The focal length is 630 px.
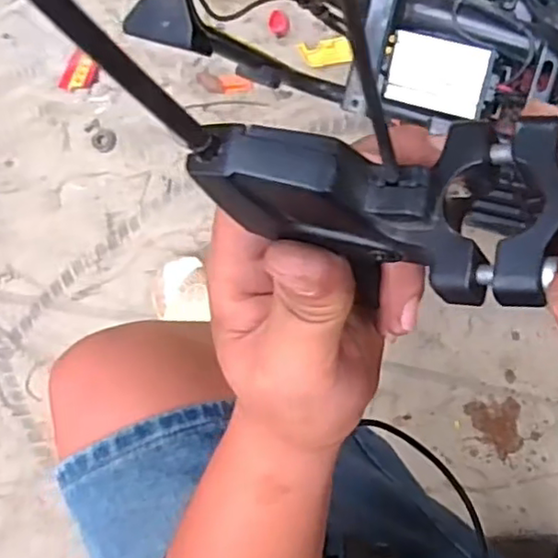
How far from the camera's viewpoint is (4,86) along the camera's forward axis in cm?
119.3

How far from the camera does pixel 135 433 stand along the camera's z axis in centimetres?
40.8

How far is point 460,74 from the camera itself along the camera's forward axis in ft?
2.041

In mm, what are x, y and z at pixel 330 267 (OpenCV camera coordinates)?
(17, -3, 186)

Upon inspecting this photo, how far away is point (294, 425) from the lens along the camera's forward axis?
0.751ft

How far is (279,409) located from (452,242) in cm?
9.5

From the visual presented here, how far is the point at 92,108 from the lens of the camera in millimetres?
1120

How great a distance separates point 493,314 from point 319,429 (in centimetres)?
69.3

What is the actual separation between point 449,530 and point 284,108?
27.85 inches

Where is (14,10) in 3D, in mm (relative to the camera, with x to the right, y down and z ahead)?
(-402, -429, 1194)

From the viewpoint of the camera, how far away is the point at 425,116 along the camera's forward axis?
2.135 feet

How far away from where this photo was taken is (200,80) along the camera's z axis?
1.072 metres

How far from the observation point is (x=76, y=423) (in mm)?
464

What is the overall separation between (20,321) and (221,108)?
0.448 metres

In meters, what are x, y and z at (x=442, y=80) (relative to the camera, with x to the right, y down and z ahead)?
(0.171, -0.199, 0.633)

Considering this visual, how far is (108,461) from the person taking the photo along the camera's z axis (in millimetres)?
412
